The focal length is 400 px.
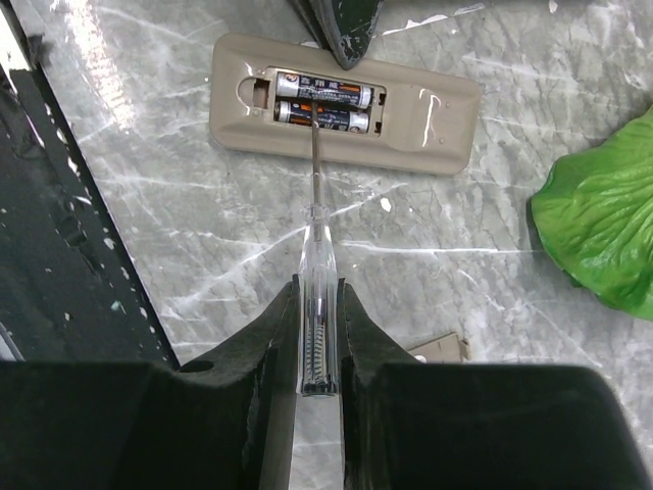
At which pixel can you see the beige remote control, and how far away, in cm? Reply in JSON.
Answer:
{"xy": [429, 112], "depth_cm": 19.4}

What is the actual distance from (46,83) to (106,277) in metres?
0.09

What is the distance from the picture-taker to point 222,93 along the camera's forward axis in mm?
173

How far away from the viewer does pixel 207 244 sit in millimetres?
204

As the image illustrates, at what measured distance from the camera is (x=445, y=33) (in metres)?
0.21

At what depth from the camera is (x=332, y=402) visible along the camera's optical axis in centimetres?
24.3

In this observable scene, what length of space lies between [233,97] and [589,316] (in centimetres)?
27.1

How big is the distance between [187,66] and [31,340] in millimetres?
151

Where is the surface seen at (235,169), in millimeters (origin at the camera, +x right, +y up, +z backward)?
(-49, 36, -199)

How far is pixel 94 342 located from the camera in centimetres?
20.0

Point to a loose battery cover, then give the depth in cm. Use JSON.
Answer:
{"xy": [441, 348], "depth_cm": 25.1}

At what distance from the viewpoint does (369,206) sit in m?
0.22

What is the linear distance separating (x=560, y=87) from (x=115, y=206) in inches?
9.85

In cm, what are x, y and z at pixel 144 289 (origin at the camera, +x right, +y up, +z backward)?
(-9.5, -2.3, -20.1)

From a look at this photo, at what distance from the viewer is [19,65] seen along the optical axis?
16.8 centimetres

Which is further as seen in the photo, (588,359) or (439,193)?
(588,359)

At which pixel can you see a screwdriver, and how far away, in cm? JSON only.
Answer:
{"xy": [317, 235], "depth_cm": 15.4}

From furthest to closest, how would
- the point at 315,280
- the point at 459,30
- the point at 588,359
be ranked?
the point at 588,359 → the point at 459,30 → the point at 315,280

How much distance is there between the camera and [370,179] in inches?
8.52

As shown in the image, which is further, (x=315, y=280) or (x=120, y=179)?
(x=120, y=179)
